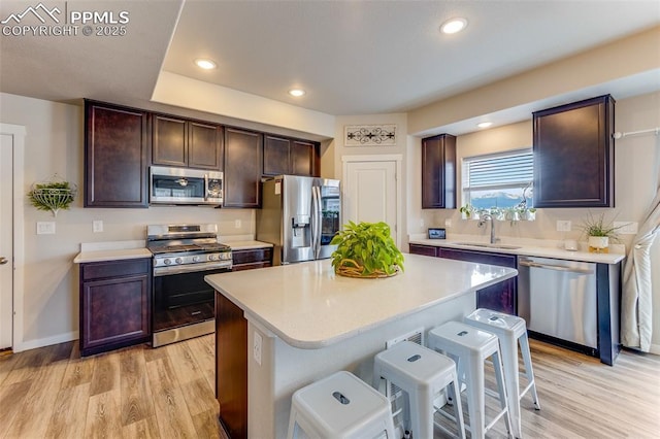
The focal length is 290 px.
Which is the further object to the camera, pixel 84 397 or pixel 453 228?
pixel 453 228

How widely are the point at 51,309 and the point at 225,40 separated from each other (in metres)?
3.10

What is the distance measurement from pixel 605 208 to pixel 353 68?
9.57 ft

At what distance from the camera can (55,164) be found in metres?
2.91

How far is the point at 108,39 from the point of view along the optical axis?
1.88 meters

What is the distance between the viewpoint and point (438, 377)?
1316mm

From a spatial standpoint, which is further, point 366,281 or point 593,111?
point 593,111

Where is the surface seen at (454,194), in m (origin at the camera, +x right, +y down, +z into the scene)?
(1.81, -0.37, 4.23)

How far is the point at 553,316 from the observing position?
9.25ft

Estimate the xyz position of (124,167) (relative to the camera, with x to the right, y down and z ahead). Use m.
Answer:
(-2.12, -0.54, 2.99)

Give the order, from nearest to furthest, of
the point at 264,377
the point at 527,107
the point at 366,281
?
1. the point at 264,377
2. the point at 366,281
3. the point at 527,107

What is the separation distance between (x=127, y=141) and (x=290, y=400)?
120 inches

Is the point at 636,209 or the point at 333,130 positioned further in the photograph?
the point at 333,130

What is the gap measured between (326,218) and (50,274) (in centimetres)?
300

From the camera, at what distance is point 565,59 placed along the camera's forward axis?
2.68m

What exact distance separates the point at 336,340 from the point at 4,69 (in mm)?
3212

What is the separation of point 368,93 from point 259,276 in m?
2.63

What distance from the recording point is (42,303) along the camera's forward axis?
287 cm

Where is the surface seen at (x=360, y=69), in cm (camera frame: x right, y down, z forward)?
(30, -150, 290)

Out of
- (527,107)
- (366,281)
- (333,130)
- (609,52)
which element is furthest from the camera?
(333,130)

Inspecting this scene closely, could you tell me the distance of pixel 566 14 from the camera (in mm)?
2098

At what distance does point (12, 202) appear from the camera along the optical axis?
2.72 m

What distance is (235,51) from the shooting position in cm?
255
